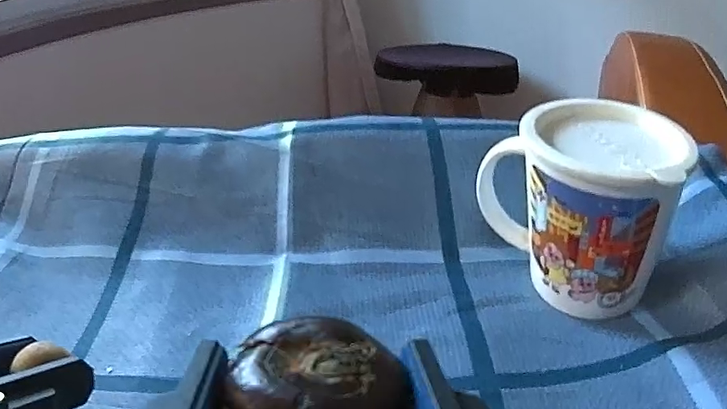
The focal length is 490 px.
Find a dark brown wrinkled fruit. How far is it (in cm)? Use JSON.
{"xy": [313, 394], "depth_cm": 9.5}
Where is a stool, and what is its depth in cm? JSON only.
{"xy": [451, 74], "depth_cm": 183.4}
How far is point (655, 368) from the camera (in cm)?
18.9
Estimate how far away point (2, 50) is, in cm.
107.7
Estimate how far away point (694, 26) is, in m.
1.544
